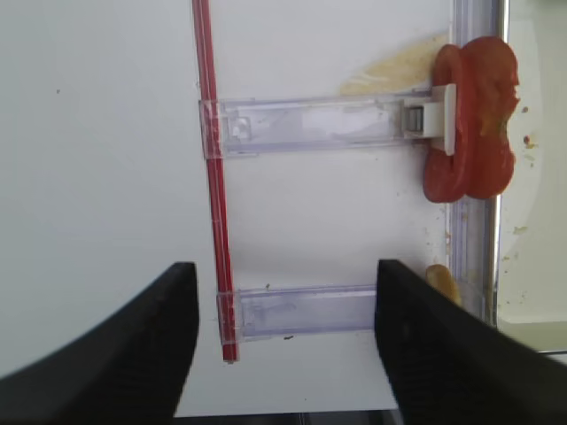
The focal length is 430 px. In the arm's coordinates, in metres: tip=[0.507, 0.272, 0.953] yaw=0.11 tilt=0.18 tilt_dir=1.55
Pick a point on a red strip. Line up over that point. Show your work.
Red strip: pixel (201, 17)
Spot straight below the gripper: (276, 181)
Gap right in the picture ≈ -0.048 m
Gap up in the picture ≈ 0.107 m
Picture right, in the arm's axes = (cos(yaw), sin(yaw)) = (cos(0.11), sin(0.11)) = (0.994, 0.110)
Picture up, in the arm's axes = (-sin(yaw), cos(yaw)) = (-0.110, 0.994)
Move = gap right × picture right + gap up × picture up = -0.048 × (0.994, 0.110) + 0.107 × (-0.110, 0.994) = (-0.059, 0.101) m
Goal = tip + move = (0.507, 0.272) + (-0.059, 0.101) = (0.448, 0.373) m
Length of the move = √((-0.059)² + 0.101²) = 0.117 m
Lined up before the move (within 0.02 m)? 0.117 ≥ 0.02, so no
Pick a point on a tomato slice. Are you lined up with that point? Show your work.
Tomato slice: pixel (447, 173)
Spot straight below the gripper: (276, 181)
Gap right in the picture ≈ 0.101 m
Gap up in the picture ≈ 0.012 m
Picture right, in the arm's axes = (cos(yaw), sin(yaw)) = (cos(0.11), sin(0.11)) = (0.994, 0.110)
Picture up, in the arm's axes = (-sin(yaw), cos(yaw)) = (-0.110, 0.994)
Move = gap right × picture right + gap up × picture up = 0.101 × (0.994, 0.110) + 0.012 × (-0.110, 0.994) = (0.099, 0.023) m
Goal = tip + move = (0.507, 0.272) + (0.099, 0.023) = (0.606, 0.295) m
Length of the move = √(0.099² + 0.023²) = 0.102 m
Lined up (within 0.02 m)? 0.102 ≥ 0.02, so no
